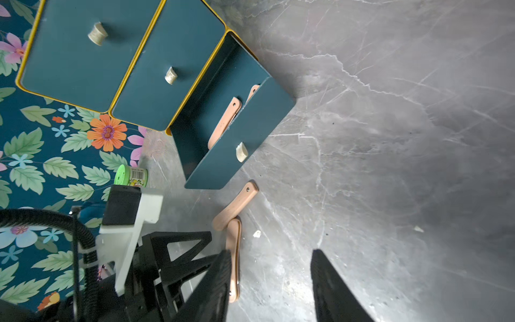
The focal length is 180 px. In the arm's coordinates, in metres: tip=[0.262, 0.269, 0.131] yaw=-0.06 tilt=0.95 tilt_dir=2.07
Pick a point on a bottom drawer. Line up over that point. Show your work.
Bottom drawer: at (235, 72)
Where the gripper would land: (336, 238)
Offset right in the picture ≈ -0.153 m
Offset up in the picture ≈ 0.262 m
Picture right, in the arm's axes = (cos(yaw), sin(yaw)) = (cos(-0.06), sin(-0.06)) = (0.998, -0.060)
Picture up, in the arm's axes = (-sin(yaw), cos(yaw)) = (0.060, 0.998)
Move = offset right × picture right + offset up × picture up = -0.153 × (0.998, -0.060) + 0.262 × (0.060, 0.998) = (-0.137, 0.271) m
New position = tip + move = (0.262, 0.269) + (-0.137, 0.271) = (0.125, 0.540) m
Length of the move = √((-0.137)² + 0.271²) = 0.304 m
Already lined up (within 0.02 m)? 0.304 ≥ 0.02, so no
